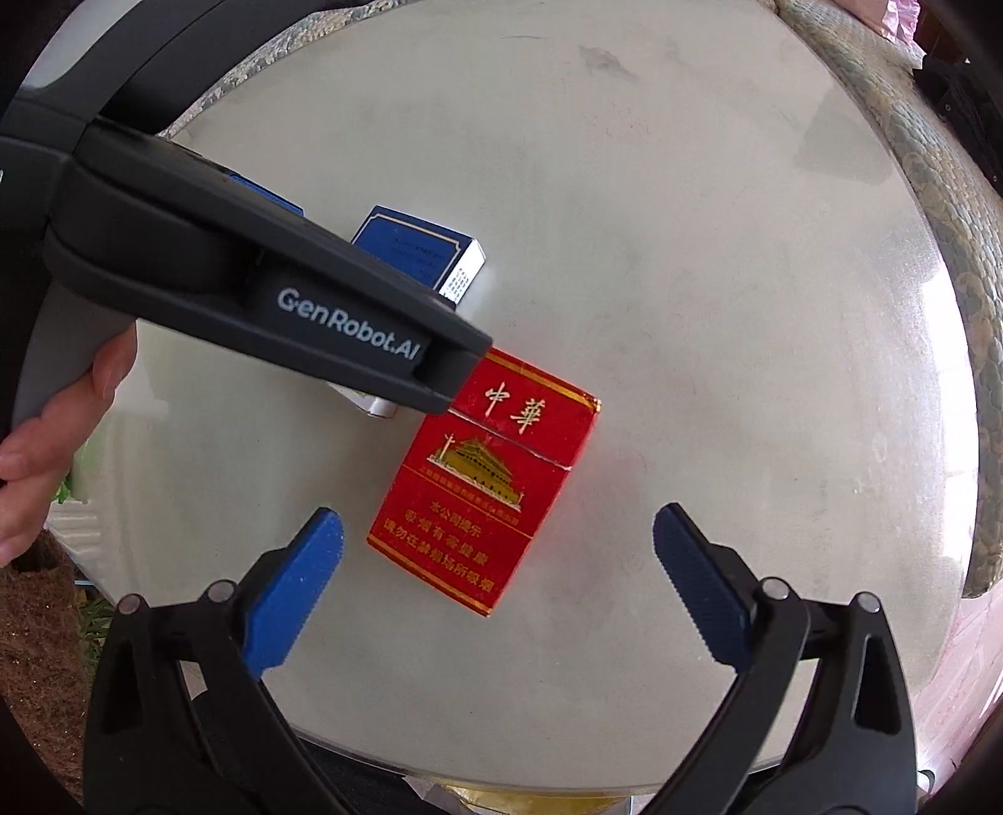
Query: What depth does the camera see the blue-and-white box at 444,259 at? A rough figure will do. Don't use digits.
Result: One hundred fifty-two millimetres
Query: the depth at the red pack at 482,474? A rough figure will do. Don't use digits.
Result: One hundred thirty-three millimetres
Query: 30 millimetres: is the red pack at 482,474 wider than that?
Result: Yes
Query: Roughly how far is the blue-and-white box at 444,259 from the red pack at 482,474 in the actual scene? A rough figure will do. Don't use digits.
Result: Eighty-eight millimetres
